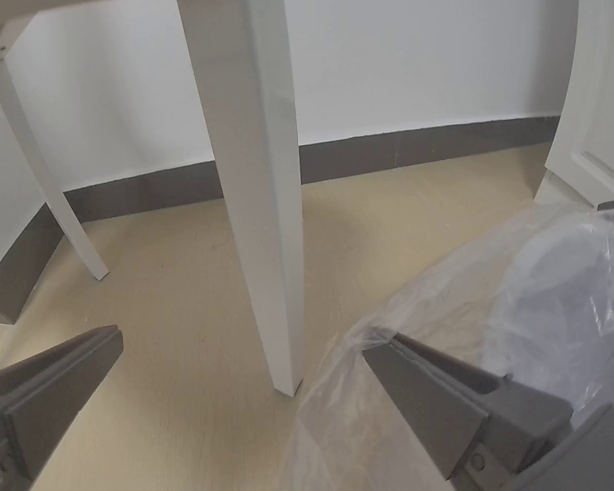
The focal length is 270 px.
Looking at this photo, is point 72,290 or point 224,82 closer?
point 224,82

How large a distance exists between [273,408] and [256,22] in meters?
0.33

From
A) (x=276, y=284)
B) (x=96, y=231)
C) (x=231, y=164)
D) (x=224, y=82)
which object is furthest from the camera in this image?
(x=96, y=231)

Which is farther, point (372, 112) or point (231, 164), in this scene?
point (372, 112)

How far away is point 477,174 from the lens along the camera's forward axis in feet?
1.94

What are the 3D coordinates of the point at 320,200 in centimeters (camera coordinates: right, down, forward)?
(2.9, -9.0, 54.0)

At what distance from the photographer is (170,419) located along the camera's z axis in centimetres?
25.9

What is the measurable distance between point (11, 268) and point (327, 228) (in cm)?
59.3

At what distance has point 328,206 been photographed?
1.725 ft

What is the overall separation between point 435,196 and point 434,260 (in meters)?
0.18

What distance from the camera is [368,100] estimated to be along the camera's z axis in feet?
1.59

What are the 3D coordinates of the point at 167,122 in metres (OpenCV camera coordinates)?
(-0.250, -0.223, 0.406)

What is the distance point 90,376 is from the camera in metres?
0.07

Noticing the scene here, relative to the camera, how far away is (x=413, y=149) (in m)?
0.59

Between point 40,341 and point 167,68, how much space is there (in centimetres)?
51.5

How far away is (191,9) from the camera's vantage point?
52mm

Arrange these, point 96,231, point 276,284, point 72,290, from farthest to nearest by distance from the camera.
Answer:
point 96,231
point 72,290
point 276,284

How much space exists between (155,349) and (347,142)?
50.6 centimetres

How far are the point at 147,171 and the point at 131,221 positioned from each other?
12.4 centimetres

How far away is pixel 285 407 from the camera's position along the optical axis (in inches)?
11.19

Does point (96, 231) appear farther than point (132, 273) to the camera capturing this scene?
Yes

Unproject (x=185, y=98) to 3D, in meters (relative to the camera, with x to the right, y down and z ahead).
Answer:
(-0.206, -0.258, 0.386)

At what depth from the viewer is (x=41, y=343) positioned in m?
0.28
